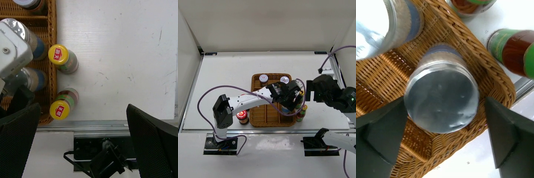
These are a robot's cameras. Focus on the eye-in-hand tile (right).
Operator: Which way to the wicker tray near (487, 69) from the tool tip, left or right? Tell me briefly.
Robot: Easy: right.
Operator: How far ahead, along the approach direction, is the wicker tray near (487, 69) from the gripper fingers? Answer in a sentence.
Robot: The wicker tray near (487, 69) is 7.4cm ahead.
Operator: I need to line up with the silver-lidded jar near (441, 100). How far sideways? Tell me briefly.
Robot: Probably 0.2cm to the left.
